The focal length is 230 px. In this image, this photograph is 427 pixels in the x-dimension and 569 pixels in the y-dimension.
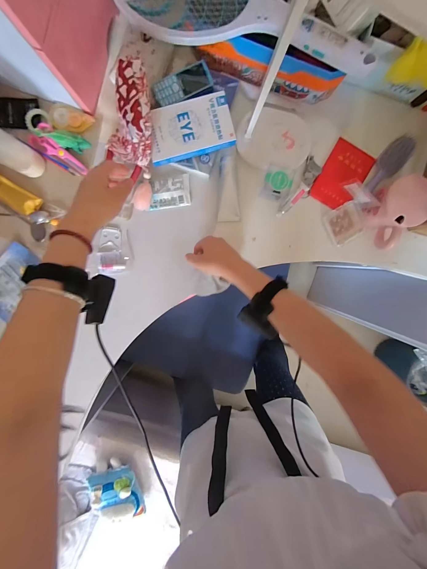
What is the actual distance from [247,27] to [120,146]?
310mm

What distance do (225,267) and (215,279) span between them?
2.91 inches

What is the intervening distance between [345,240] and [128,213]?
0.50m

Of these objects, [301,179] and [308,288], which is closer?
[301,179]

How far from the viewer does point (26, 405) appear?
0.21 meters

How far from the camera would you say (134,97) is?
0.40 metres

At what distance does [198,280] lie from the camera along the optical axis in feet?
1.55

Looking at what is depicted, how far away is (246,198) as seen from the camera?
0.52 meters

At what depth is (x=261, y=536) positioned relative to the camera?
0.737 ft

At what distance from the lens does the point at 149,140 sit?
1.440 feet

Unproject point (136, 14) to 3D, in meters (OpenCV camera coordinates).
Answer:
(-0.132, -0.460, 0.401)

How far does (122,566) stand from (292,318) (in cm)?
143.6

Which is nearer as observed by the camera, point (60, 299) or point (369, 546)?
point (369, 546)

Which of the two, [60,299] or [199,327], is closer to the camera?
[60,299]

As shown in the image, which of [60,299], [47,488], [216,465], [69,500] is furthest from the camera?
[69,500]

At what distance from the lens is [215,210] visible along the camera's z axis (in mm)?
523

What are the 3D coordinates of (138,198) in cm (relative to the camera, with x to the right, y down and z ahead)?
(-16.0, -18.4, 50.1)

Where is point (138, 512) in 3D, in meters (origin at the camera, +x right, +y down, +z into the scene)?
(-0.251, 0.768, 0.791)

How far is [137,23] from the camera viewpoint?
40.8cm

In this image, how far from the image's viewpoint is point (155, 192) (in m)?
0.51

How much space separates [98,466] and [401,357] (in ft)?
4.46

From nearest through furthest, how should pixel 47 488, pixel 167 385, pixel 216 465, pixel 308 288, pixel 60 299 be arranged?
pixel 47 488 → pixel 60 299 → pixel 216 465 → pixel 167 385 → pixel 308 288

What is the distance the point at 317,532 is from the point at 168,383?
101.9 centimetres
